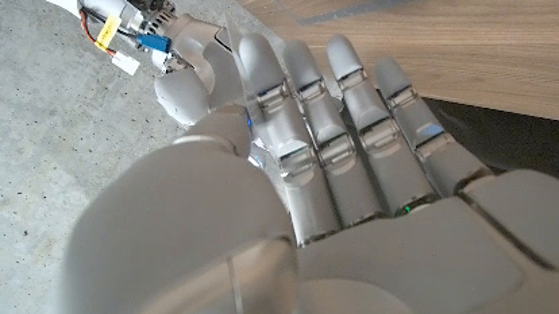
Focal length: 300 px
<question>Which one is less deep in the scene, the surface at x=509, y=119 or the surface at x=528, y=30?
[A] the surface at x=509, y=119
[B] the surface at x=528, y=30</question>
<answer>B</answer>
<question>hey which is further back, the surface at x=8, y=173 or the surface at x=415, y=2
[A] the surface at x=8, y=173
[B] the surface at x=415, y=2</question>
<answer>A</answer>
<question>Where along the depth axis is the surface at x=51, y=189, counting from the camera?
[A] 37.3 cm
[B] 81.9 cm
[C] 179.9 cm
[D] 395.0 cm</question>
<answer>B</answer>
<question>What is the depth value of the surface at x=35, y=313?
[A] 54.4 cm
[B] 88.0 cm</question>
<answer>B</answer>
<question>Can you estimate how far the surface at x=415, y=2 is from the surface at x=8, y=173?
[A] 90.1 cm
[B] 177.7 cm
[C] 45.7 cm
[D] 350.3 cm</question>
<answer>A</answer>
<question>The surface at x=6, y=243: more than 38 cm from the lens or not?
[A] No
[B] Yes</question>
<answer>B</answer>
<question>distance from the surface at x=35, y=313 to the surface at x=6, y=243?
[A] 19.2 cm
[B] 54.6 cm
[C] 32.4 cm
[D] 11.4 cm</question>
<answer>A</answer>
